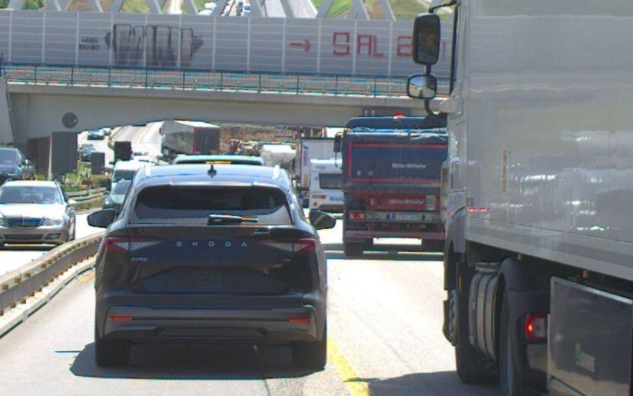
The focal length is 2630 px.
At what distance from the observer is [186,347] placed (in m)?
19.6

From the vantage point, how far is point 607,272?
1224cm

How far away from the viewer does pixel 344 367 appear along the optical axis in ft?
66.0

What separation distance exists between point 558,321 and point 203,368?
6.20 meters

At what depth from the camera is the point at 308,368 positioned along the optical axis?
2082cm

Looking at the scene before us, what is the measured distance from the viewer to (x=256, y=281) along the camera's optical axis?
19.4 meters

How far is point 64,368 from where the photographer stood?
1974cm

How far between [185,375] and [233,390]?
1020mm

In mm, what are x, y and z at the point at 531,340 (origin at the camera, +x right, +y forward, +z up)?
(1291, 15850, -848)

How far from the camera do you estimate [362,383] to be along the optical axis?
19.5 metres

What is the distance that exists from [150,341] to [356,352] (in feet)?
11.8

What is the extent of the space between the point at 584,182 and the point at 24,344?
10887 mm

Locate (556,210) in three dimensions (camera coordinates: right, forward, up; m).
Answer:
(1.28, 14.12, -0.07)

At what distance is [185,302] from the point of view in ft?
63.4

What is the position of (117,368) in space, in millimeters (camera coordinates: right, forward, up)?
(-1541, 20273, -1308)

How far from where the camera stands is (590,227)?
1281cm
